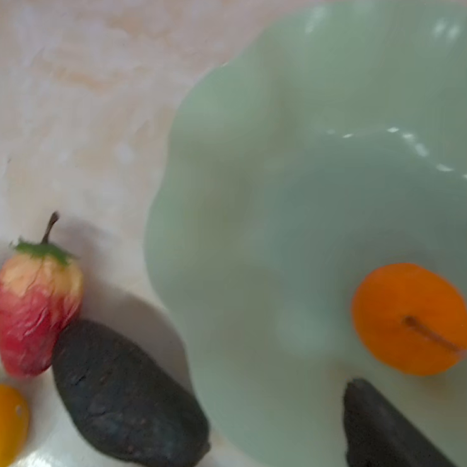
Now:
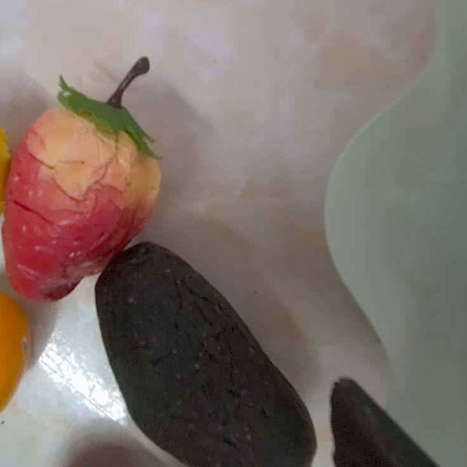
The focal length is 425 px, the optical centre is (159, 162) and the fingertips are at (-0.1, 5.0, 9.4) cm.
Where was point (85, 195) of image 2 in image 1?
[26, 293]
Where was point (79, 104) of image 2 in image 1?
[23, 247]
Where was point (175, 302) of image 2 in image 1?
[87, 346]
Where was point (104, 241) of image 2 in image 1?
[44, 320]
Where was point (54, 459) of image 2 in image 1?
out of view
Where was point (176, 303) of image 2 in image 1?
[88, 347]
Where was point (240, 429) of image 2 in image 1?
[135, 416]
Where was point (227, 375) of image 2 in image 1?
[121, 383]
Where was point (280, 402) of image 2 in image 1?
[166, 396]
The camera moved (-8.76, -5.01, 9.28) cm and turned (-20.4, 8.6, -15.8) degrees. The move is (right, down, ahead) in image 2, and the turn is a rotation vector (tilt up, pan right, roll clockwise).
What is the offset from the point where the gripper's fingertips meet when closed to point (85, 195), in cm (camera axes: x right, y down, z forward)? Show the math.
Match in image 1: (26, 293)
Lens distortion: small
With the camera's turn undone = (26, 293) rotated by (20.4, -8.6, 15.8) degrees = (-54, 91)
Parallax in x = -54 - 85 = -139 px
Pixels from centre = -54 - 159 = -213 px
Depth = (focal length × move right - pixels from centre × move ahead) / parallax = (425 × (-8.76) - (-213) × 9.28) / (-139) = (-3723 - (-1976.64)) / (-139) = -1746.36 / (-139) = 12.6 cm
Right of the camera = (x - centre x) × depth / focal length = (85 - 159) × 12.6 / 425 = -2.2 cm
Down from the camera = (y - centre y) × depth / focal length = (195 - 162) × 12.6 / 425 = 1.0 cm
From the fingertips = (right, down, depth) - fingertips = (-2.2, 1.0, 12.6) - (-0.1, 5.0, 9.4) = (-2.1, -4.0, 3.2) cm
Between the fingers? no
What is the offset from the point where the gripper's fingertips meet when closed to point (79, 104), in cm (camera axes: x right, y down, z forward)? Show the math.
Match in image 1: (23, 247)
Lens distortion: small
With the camera's turn undone = (23, 247) rotated by (20.4, -8.6, 15.8) degrees = (-51, 43)
Parallax in x = -51 - 79 = -130 px
Pixels from centre = -51 - 159 = -210 px
Depth = (focal length × move right - pixels from centre × move ahead) / parallax = (425 × (-8.76) - (-210) × 9.28) / (-130) = (-3723 - (-1948.8)) / (-130) = -1774.2 / (-130) = 13.6 cm
Right of the camera ≈ -2.5 cm
Down from the camera ≈ -1.7 cm
From the fingertips = (right, down, depth) - fingertips = (-2.5, -1.7, 13.6) - (-0.1, 5.0, 9.4) = (-2.4, -6.7, 4.2) cm
Between the fingers? no
